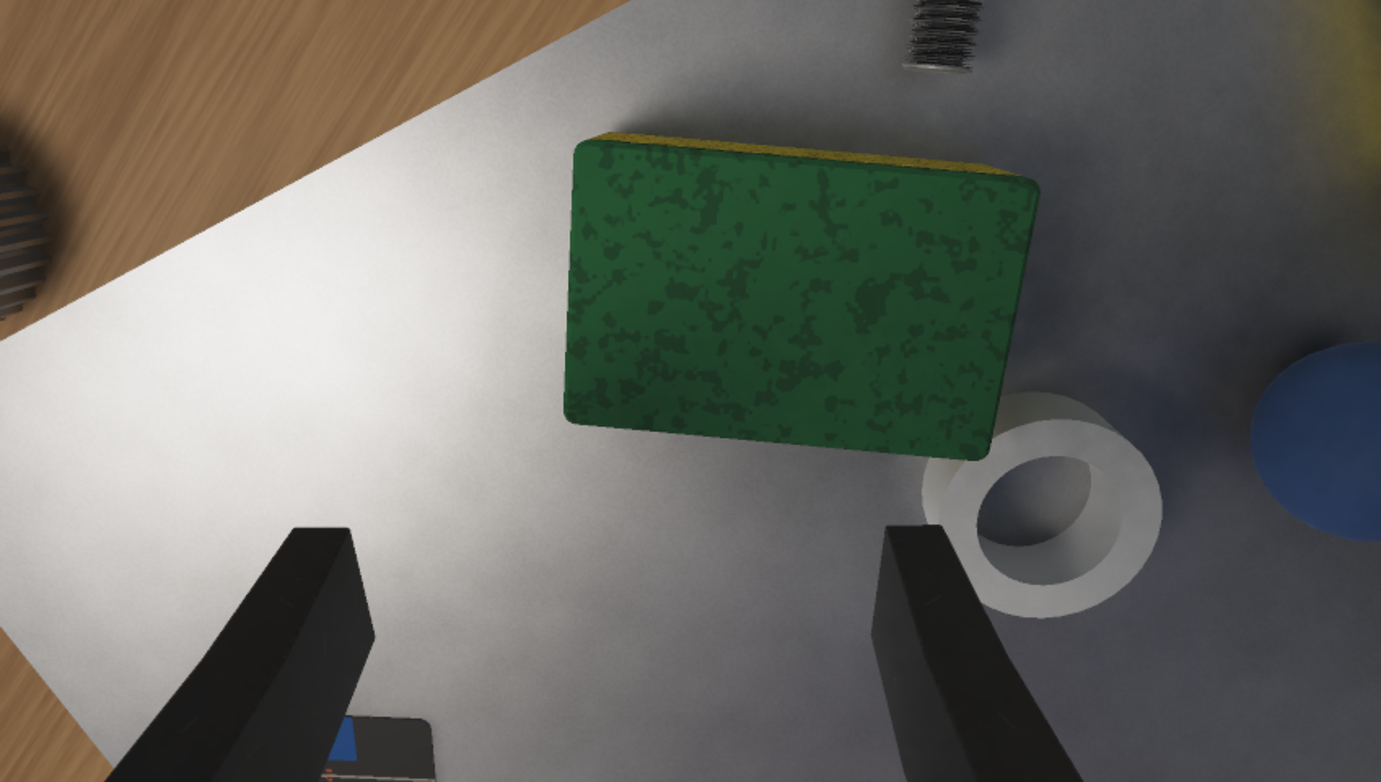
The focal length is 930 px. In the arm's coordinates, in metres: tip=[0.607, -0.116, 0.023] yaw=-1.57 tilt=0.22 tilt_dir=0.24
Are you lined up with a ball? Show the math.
Ball: at (1324, 440)
Where the gripper would land: (661, 408)
Offset right in the image ≈ 0.135 m
Offset up in the image ≈ 0.007 m (measured in the arm's xy plane; from this camera angle, the point appears below the landing spot)
Image right, in the arm's axes = (cos(yaw), sin(yaw)) = (cos(-1.57), sin(-1.57)) = (0.001, -1.000)
Image up, in the arm's axes = (-sin(yaw), cos(yaw)) = (1.000, 0.001)
Move = offset right × image right + offset up × image up = 0.135 × (0.001, -1.000) + 0.007 × (1.000, 0.001) = (0.007, -0.135) m
New position = tip + move = (0.607, -0.116) + (0.007, -0.135) = (0.614, -0.251) m
Distance to move = √(0.007² + (-0.135)²) = 0.135 m
Lined up (within 0.02 m)? 0.135 ≥ 0.02, so no
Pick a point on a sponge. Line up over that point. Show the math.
Sponge: at (792, 294)
Where the gripper would land: (661, 408)
Offset right in the image ≈ 0.028 m
Offset up in the image ≈ 0.036 m
Image right, in the arm's axes = (cos(yaw), sin(yaw)) = (cos(-1.57), sin(-1.57)) = (0.001, -1.000)
Image up, in the arm's axes = (-sin(yaw), cos(yaw)) = (1.000, 0.001)
Move = offset right × image right + offset up × image up = 0.028 × (0.001, -1.000) + 0.036 × (1.000, 0.001) = (0.036, -0.028) m
New position = tip + move = (0.607, -0.116) + (0.036, -0.028) = (0.643, -0.144) m
Distance to move = √(0.036² + (-0.028)²) = 0.046 m
Lined up to begin with (within 0.02 m)? 0.046 ≥ 0.02, so no
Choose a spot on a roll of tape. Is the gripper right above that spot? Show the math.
Roll of tape: at (1083, 544)
Where the gripper would land: (661, 408)
Offset right in the image ≈ 0.100 m
Offset up in the image ≈ -0.029 m
Image right, in the arm's axes = (cos(yaw), sin(yaw)) = (cos(-1.57), sin(-1.57)) = (0.001, -1.000)
Image up, in the arm's axes = (-sin(yaw), cos(yaw)) = (1.000, 0.001)
Move = offset right × image right + offset up × image up = 0.100 × (0.001, -1.000) + (-0.029) × (1.000, 0.001) = (-0.029, -0.100) m
New position = tip + move = (0.607, -0.116) + (-0.029, -0.100) = (0.578, -0.216) m
Distance to move = √((-0.029)² + (-0.100)²) = 0.104 m
Lined up (within 0.02 m)? 0.104 ≥ 0.02, so no
